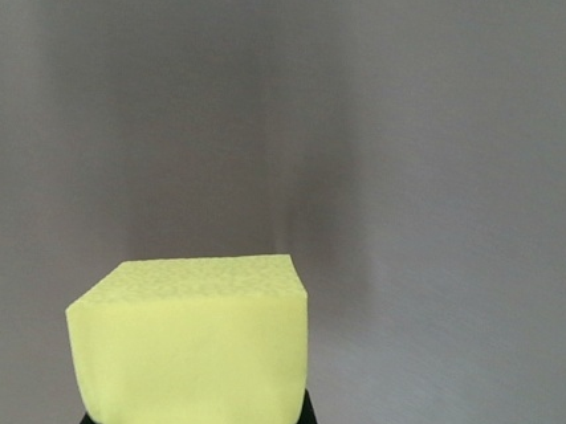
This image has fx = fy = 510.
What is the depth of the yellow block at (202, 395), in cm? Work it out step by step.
Actual size ~ 5.5 cm
Edges: (82, 400), (302, 391)
Size in pixels = sqrt((302 - 82)**2 + (400 - 391)**2) = 220 px
Distance = focal length * actual size / size in pixels = 510 * 5.5 / 220 = 12.8 cm
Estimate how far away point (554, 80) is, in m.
0.205
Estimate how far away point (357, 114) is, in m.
0.216
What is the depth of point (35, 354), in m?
0.244
